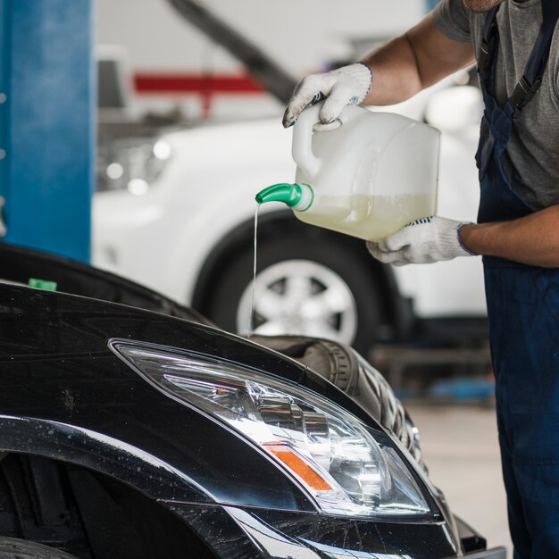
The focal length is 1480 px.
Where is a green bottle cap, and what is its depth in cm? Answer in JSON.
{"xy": [287, 196], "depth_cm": 284.0}
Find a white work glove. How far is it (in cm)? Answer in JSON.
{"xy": [421, 243], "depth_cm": 292.0}
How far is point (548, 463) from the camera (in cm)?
276.7
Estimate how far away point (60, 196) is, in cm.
430.7
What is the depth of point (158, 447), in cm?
236.9
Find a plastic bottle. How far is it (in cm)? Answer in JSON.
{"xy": [362, 173], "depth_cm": 294.9}
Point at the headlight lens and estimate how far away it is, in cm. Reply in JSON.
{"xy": [288, 430], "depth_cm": 247.1}
